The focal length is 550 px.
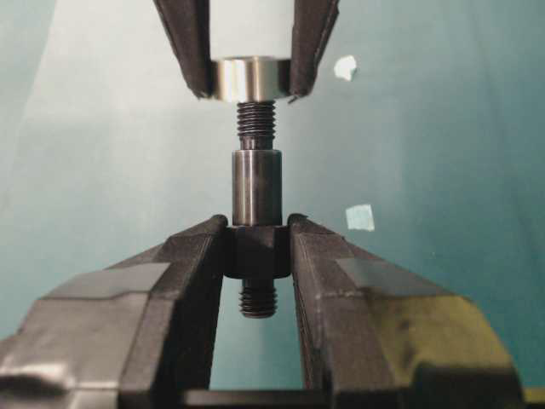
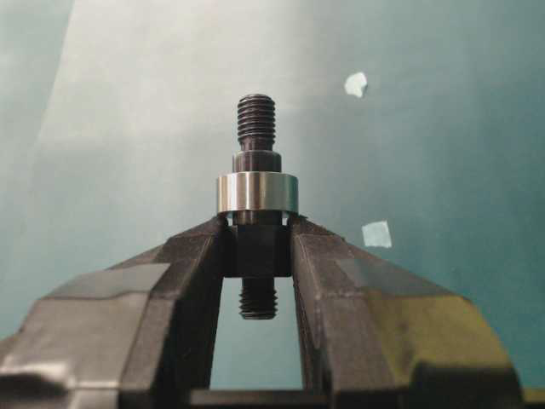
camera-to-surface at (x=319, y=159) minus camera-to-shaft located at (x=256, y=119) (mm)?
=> 88
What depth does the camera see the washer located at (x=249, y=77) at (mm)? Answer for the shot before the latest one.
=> 150
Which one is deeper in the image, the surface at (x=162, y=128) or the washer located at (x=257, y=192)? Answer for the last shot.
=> surface at (x=162, y=128)
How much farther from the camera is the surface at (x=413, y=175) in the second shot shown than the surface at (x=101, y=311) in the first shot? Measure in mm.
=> 159
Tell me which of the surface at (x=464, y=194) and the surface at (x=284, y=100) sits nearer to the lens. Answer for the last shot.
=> surface at (x=464, y=194)
